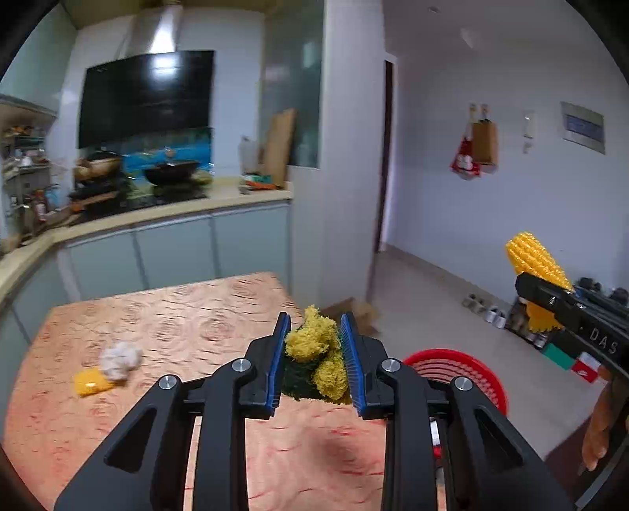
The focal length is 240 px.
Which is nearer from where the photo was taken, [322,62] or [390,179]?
[322,62]

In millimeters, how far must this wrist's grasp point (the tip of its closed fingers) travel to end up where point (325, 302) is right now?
1045

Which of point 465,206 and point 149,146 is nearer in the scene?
point 149,146

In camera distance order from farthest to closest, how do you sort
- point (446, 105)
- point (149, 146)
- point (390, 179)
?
1. point (390, 179)
2. point (446, 105)
3. point (149, 146)

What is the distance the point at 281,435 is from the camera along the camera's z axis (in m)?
0.228

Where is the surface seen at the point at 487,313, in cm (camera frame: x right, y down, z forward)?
(126.8, 38.5, 141.2)

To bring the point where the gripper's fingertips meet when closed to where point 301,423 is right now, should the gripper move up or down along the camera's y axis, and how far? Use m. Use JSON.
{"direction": "down", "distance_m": 0.161}

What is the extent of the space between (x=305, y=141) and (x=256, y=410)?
106.4 centimetres

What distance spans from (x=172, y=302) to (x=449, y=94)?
2.299 m

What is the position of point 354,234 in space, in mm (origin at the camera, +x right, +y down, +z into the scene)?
(181, -122, 1079)

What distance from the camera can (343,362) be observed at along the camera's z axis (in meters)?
0.097

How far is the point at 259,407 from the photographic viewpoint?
60mm

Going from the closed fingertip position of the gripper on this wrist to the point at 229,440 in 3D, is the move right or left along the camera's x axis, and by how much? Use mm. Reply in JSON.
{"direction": "left", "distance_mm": 20}

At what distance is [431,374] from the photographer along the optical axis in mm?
368

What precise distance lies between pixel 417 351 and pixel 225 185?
1454 millimetres

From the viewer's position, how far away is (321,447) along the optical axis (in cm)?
21.6

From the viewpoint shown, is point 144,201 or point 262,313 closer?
point 262,313

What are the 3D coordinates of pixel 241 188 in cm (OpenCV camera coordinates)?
(-36.9, -37.0, 116.4)

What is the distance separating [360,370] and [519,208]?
193.4cm

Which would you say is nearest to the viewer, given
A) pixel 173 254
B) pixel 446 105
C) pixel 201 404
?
pixel 201 404

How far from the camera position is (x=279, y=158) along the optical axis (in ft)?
3.577

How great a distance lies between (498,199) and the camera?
139.4cm

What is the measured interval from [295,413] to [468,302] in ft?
5.823

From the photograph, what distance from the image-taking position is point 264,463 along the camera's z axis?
19.1 cm

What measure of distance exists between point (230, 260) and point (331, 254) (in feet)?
1.549

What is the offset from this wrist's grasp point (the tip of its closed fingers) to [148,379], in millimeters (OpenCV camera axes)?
(-247, 142, 136)

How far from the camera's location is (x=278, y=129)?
1.094 meters
